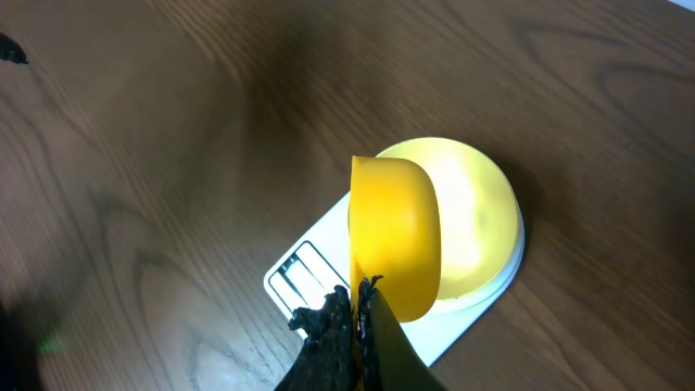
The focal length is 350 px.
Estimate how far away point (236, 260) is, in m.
0.36
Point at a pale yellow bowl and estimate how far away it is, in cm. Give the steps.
Position in the image: (476, 201)
Edge pixels: (431, 138), (489, 281)
Size in the image = sqrt((489 - 431)^2 + (281 - 138)^2) = 154 px
Real size: about 11.0 cm
Distance = focal length * real size / size in the image = 350 * 11.0 / 154 = 25.0 cm
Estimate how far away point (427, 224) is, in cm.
11.5
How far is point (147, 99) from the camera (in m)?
0.45
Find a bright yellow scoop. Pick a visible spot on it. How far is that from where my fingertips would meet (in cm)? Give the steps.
Where the fingertips would meet: pixel (343, 323), depth: about 9.5 cm
Bright yellow scoop: pixel (394, 211), depth: about 11.4 cm
Forward = object depth - fingertip depth = 11.4 - 9.5 = 1.9 cm
Right of the fingertips: about 1.7 cm
Down from the fingertips: about -2.9 cm
Distance = sqrt(forward^2 + right^2 + down^2) = sqrt(1.9^2 + 1.7^2 + (-2.9)^2) = 3.9 cm
